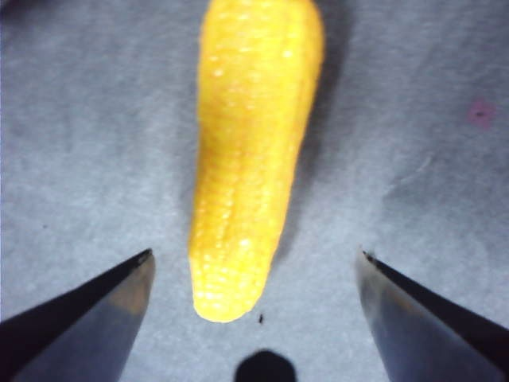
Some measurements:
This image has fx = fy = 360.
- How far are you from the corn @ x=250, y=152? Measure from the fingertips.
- Close to 4.1 cm.
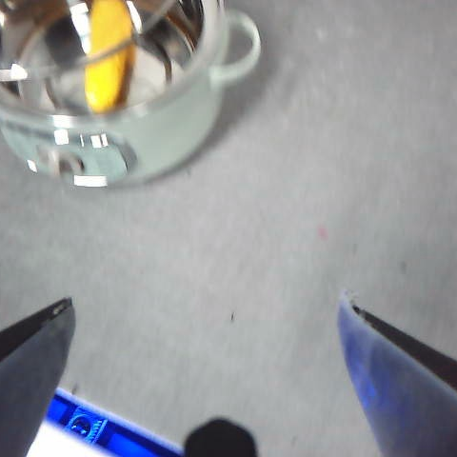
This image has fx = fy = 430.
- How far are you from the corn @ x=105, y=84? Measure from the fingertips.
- Close to 35.6 cm.
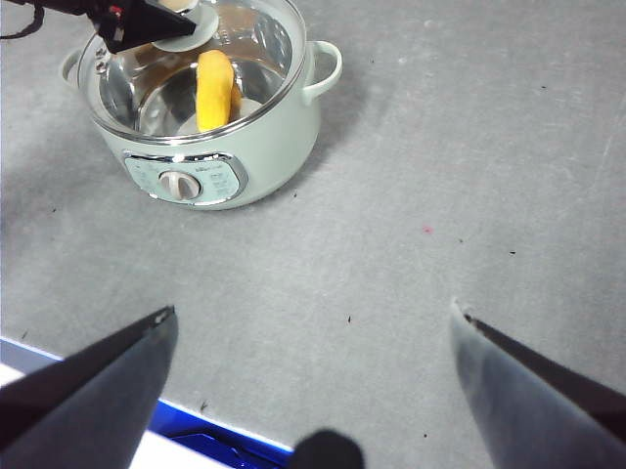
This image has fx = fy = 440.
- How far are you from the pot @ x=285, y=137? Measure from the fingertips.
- Close to 33.5 cm.
